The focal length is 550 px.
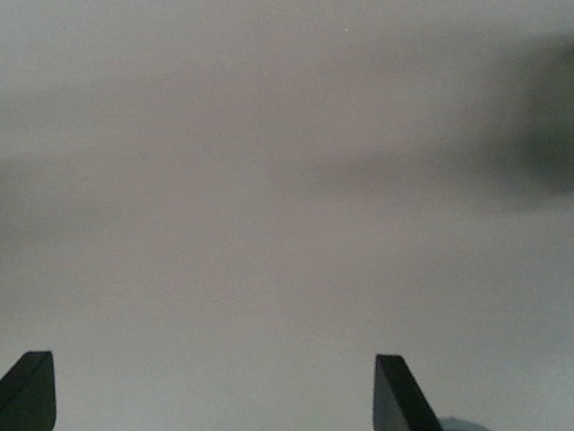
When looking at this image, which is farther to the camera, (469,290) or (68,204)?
(469,290)

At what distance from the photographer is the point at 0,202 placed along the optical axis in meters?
0.465

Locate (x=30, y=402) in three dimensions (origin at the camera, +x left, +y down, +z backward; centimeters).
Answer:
(6.4, 4.6, -13.5)

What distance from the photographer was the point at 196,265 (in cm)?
49.5

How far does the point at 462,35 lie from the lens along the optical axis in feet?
1.337

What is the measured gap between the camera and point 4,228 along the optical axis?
1.565 feet

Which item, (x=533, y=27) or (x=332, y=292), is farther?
(x=332, y=292)

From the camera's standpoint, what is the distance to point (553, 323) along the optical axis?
0.526m

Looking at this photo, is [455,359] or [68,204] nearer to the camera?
[68,204]

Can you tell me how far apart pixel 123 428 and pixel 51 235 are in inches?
9.23

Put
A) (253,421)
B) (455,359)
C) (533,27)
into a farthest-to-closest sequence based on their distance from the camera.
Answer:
1. (253,421)
2. (455,359)
3. (533,27)

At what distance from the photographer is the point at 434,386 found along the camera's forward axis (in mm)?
560

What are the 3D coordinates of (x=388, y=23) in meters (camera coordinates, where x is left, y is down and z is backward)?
(-0.077, -0.144, -0.403)

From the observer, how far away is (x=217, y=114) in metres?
0.433

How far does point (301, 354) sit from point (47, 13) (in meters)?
0.378

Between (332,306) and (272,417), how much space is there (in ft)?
0.491

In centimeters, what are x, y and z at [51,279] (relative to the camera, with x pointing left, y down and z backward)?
(22.0, 6.0, -50.1)

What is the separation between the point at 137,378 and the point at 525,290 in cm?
38.1

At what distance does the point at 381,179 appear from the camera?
45.9 cm

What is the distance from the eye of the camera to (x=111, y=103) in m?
0.427

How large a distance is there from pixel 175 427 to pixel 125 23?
412 millimetres

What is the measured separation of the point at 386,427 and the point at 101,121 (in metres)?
0.365

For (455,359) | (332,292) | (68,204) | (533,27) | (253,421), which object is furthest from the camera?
(253,421)
